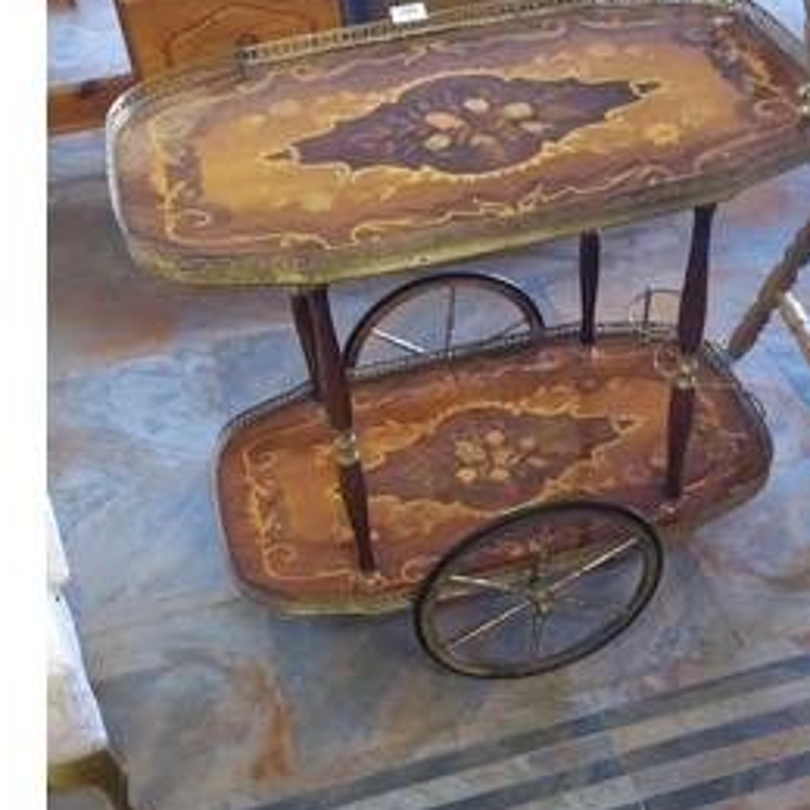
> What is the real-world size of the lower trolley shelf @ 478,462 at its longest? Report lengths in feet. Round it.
2
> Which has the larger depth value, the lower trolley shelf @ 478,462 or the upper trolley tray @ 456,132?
lower trolley shelf
